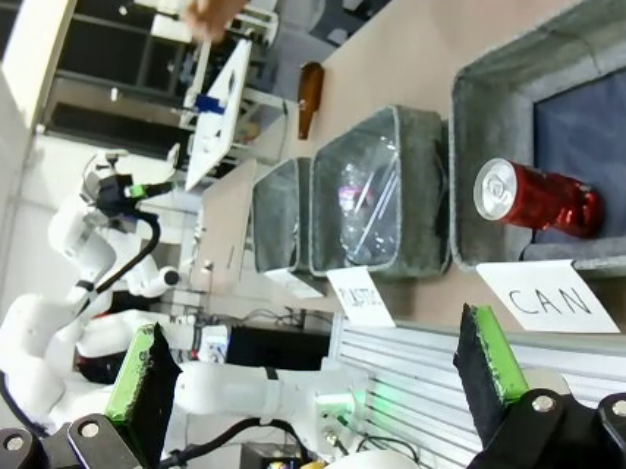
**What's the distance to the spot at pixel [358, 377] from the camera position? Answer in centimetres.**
about 107.9 cm

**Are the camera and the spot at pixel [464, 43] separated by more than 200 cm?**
no

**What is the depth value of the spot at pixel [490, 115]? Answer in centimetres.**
about 54.2 cm

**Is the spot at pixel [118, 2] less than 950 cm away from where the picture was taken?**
yes

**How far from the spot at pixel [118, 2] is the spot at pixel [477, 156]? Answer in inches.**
about 218.4 in

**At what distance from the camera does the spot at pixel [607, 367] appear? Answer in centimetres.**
about 48.2 cm

